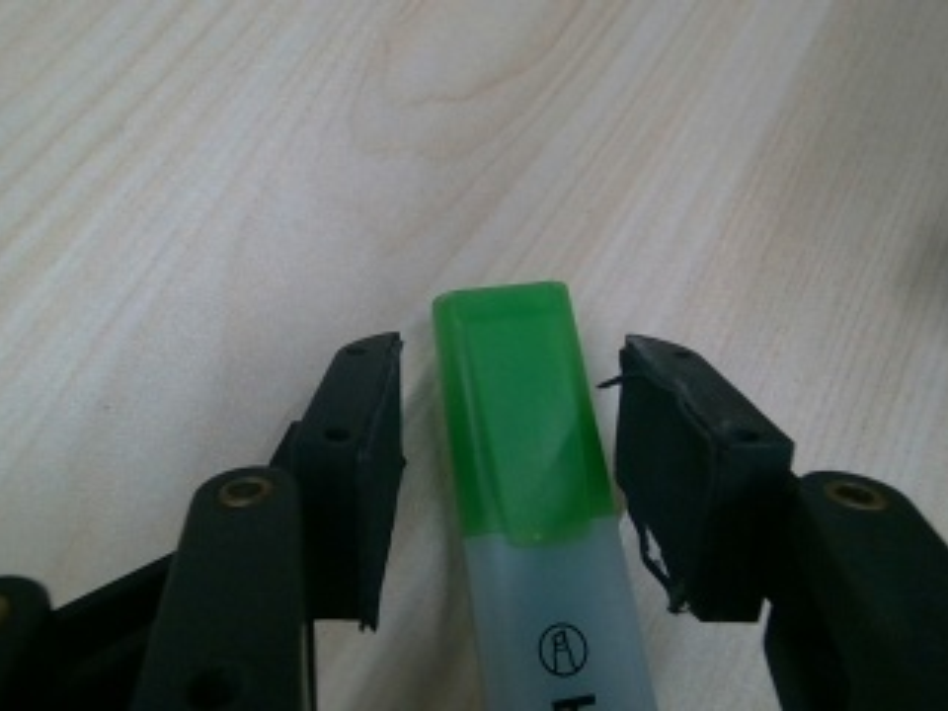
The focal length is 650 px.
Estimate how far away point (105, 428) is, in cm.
10.9
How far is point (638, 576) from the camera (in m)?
0.109
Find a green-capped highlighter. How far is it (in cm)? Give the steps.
Location: (549, 579)
Edges: (459, 514), (609, 492)
Apparent size = √((609 - 459)² + (514 - 492)²) = 152 px
Actual size ≈ 2.3 cm
Depth = focal length · actual size / apparent size = 650 · 2.3 / 152 = 9.8 cm
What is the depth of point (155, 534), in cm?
10.5
